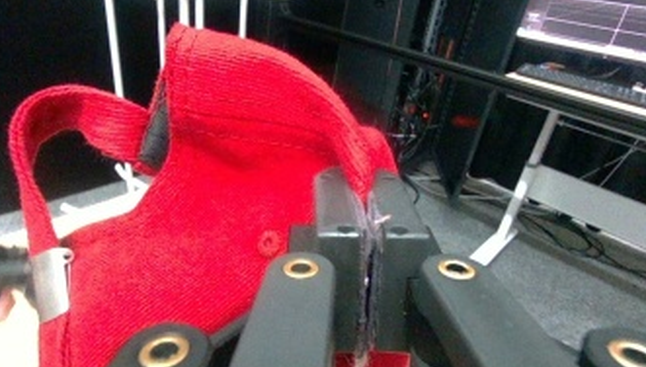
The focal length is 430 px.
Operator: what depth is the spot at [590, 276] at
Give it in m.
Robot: 1.755 meters.
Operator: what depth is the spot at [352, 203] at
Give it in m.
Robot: 0.094 meters.
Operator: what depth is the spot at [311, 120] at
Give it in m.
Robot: 0.123 meters.
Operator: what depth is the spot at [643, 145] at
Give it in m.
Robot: 1.712 meters.
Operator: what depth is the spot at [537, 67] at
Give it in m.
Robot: 1.490 meters.
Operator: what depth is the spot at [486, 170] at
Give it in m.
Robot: 2.288 meters.
